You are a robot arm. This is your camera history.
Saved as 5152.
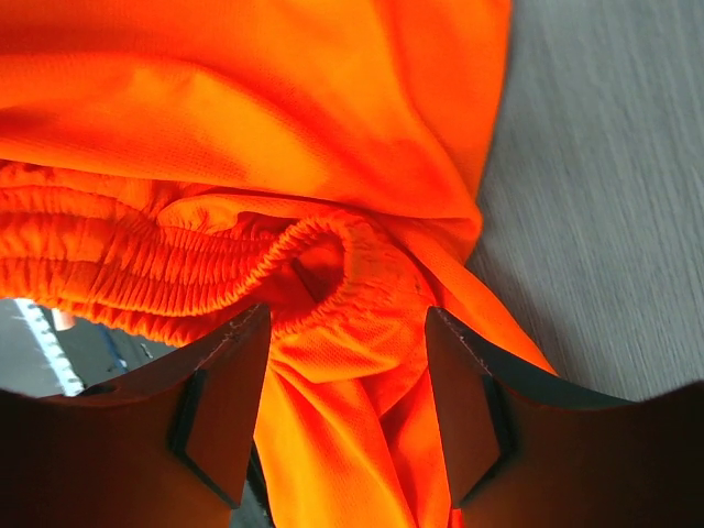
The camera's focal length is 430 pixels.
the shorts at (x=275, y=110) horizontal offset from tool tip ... left by 30 mm
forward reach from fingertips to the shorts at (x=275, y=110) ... 79 mm
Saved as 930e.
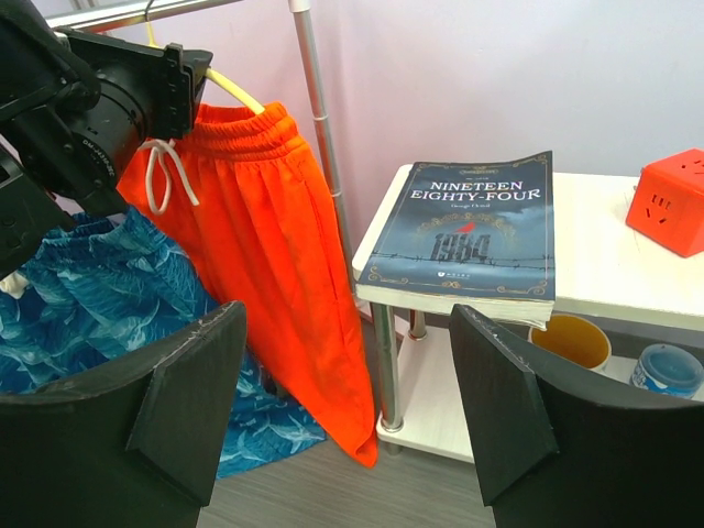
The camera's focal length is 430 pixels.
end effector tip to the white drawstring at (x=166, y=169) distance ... 367 mm
